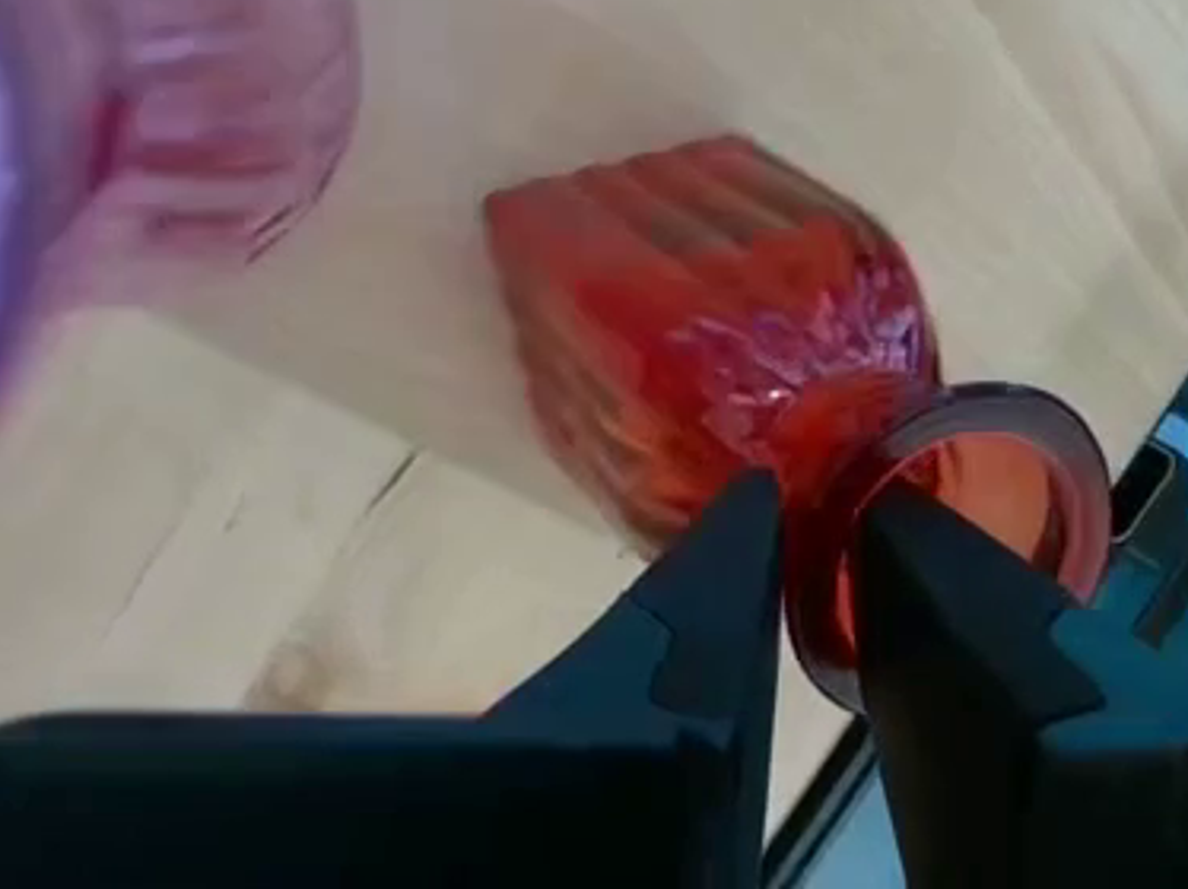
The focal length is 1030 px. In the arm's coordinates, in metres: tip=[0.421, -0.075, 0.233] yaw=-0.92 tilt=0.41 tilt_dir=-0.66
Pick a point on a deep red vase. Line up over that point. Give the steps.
Deep red vase: at (719, 334)
Spot straight below the gripper: (567, 313)
Error right in the picture: about -0.002 m
Error up in the picture: about 0.014 m, ignoring height (the point only appears below the landing spot because of the viewpoint)
Picture right, in the arm's axes = (cos(yaw), sin(yaw)) = (cos(-0.92), sin(-0.92)) = (0.606, -0.796)
Picture up, in the arm's axes = (-sin(yaw), cos(yaw)) = (0.796, 0.606)
Move = error right * picture right + error up * picture up = -0.002 * (0.606, -0.796) + 0.014 * (0.796, 0.606) = (0.010, 0.010) m
Goal = tip + move = (0.421, -0.075) + (0.010, 0.010) = (0.431, -0.065) m
Length of the move = sqrt(0.010^2 + 0.010^2) = 0.014 m
Lined up already (within 0.02 m)? 0.014 < 0.02, so yes
